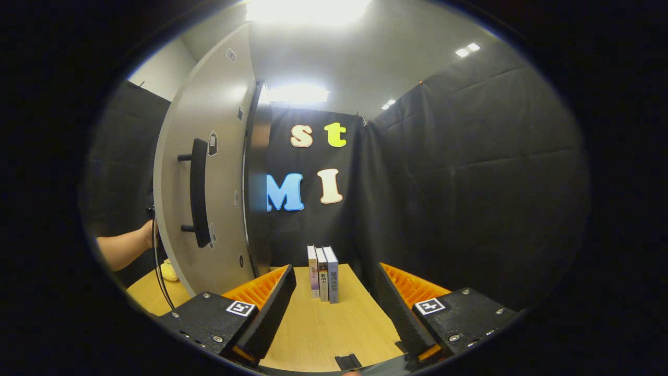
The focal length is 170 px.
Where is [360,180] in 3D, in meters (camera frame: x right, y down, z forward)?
(0.194, -0.094, 1.213)

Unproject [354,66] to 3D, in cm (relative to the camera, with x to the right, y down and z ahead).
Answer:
(29.1, -204.2, 175.2)

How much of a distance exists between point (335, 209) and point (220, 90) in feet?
3.534

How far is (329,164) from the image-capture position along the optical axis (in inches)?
49.29

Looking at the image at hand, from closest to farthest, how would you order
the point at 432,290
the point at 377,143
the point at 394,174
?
the point at 432,290
the point at 394,174
the point at 377,143

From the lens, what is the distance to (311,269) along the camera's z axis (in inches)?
21.69

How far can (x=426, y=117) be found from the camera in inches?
26.40

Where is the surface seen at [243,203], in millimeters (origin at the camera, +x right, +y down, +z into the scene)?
(-264, 39, 440)

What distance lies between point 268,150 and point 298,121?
0.372m

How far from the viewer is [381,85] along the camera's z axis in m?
2.174

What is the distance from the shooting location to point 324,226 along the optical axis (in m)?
1.150

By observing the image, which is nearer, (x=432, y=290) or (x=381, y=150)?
(x=432, y=290)

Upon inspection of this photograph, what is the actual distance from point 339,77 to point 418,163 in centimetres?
231.2

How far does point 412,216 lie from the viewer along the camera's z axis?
2.612 ft

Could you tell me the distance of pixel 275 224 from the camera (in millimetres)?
1077

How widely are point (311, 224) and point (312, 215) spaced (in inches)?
2.80

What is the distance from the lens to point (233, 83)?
24.1 centimetres

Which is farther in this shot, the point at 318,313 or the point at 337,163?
the point at 337,163

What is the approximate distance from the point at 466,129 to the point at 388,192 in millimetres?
647

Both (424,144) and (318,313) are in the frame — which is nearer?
(318,313)

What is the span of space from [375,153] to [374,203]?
40.5 cm

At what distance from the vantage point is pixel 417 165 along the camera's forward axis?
0.771 metres

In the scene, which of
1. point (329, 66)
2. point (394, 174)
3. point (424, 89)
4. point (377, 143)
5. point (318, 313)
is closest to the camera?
point (318, 313)
